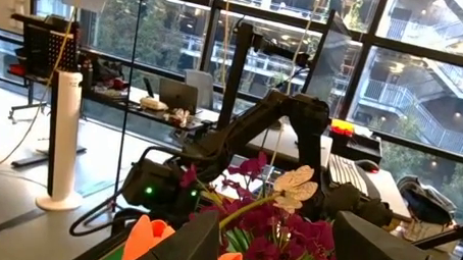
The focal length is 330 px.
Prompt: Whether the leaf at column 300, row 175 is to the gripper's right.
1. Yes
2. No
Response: 1.

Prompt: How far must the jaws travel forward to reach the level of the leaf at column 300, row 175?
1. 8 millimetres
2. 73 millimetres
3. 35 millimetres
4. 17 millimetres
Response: 2.

